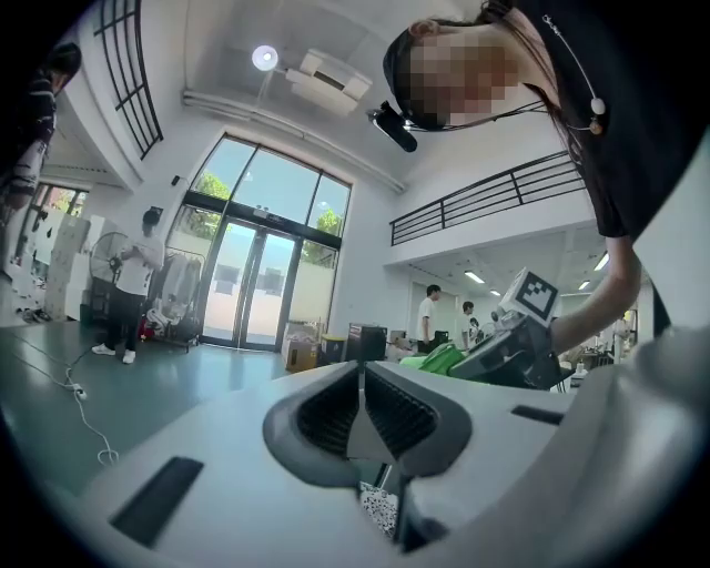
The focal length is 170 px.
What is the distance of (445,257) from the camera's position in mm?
3563

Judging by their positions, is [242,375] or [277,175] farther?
[277,175]

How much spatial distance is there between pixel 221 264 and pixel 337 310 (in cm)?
239.0

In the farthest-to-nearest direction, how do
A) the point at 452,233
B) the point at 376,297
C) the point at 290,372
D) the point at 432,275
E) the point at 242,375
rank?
1. the point at 432,275
2. the point at 376,297
3. the point at 452,233
4. the point at 290,372
5. the point at 242,375

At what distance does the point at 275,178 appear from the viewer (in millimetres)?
3117

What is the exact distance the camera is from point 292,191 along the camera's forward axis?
10.864ft

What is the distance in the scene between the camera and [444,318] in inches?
220.86

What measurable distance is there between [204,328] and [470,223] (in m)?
4.892

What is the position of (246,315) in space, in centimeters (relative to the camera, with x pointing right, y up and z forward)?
(-198.9, -62.2, 264.9)

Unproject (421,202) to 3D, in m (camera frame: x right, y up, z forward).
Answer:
(1.526, 1.899, 3.671)

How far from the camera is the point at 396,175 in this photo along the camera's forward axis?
418.1 cm

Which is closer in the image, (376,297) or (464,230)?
(464,230)

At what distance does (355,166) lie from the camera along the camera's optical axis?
3898 millimetres

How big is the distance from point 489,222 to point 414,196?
2225 mm

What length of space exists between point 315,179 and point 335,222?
1.212 meters

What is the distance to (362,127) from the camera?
10.668 feet

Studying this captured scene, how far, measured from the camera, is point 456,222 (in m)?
2.847

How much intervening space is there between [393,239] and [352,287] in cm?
175.0

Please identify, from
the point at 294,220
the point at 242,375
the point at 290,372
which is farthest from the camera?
the point at 294,220

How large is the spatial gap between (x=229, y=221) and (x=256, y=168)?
4.564 feet

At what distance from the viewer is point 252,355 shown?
241.3cm

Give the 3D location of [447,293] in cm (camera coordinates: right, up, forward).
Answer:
(341.3, -47.1, 588.4)
